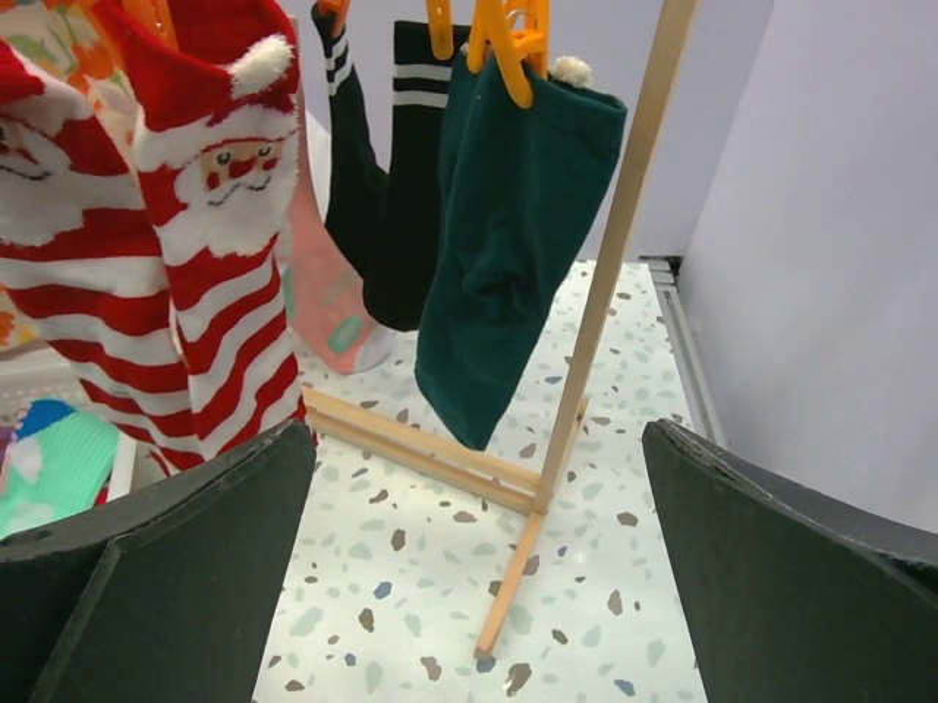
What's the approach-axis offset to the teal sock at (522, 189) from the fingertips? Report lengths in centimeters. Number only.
15.5
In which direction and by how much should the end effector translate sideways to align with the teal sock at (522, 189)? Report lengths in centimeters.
2.1 right
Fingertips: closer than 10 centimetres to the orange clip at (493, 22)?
No.
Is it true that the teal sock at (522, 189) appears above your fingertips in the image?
Yes.
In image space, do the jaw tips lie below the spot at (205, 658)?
No.
